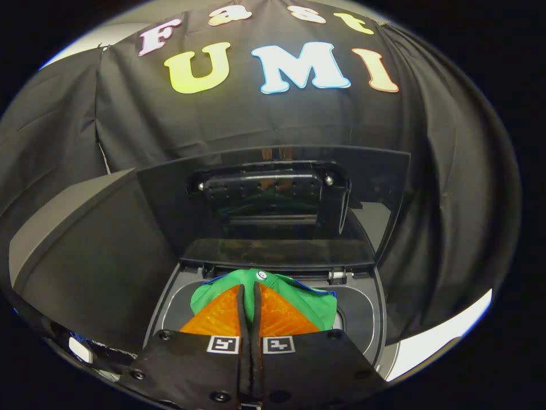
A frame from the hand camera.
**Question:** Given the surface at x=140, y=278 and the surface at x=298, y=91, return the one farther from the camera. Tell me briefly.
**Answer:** I think the surface at x=298, y=91.

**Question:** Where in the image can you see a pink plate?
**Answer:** There isn't a pink plate in this view.

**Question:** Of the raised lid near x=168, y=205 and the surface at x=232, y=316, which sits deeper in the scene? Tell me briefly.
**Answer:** I think the raised lid near x=168, y=205.

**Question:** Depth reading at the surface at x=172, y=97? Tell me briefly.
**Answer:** Roughly 61.5 centimeters from the viewpoint.

